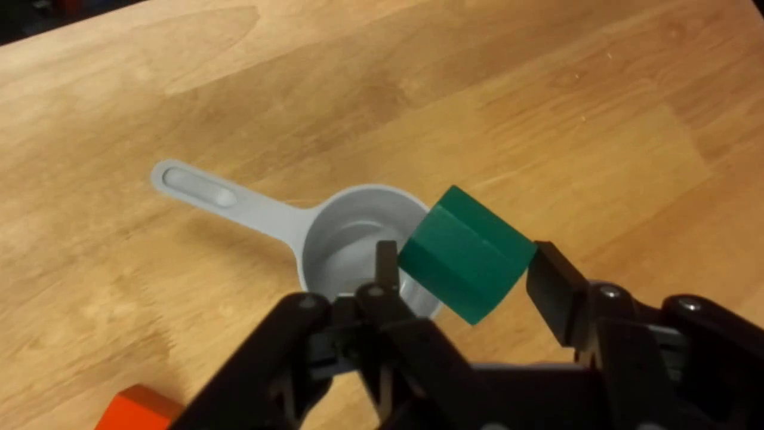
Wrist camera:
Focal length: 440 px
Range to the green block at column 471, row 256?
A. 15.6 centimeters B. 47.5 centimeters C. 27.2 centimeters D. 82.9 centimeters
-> A.
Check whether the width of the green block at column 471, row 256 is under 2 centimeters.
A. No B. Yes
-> A.
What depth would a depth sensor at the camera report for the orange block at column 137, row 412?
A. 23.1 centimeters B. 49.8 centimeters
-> A.
